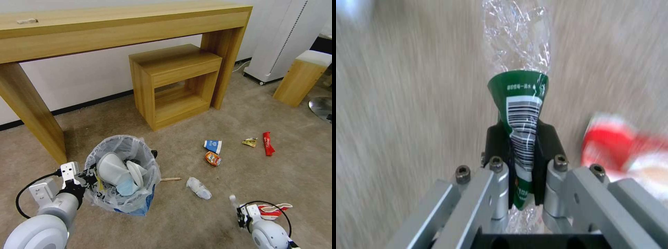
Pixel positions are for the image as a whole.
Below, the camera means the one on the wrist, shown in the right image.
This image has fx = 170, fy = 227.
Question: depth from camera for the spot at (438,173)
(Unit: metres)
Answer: 0.207 metres

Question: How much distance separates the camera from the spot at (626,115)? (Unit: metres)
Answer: 0.293 metres

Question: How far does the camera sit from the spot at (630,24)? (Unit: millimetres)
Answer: 316 millimetres

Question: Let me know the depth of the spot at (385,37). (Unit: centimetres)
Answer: 20.7 centimetres

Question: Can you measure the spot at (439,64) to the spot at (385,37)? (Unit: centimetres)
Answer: 6.7 centimetres

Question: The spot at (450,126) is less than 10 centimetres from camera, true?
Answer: nope

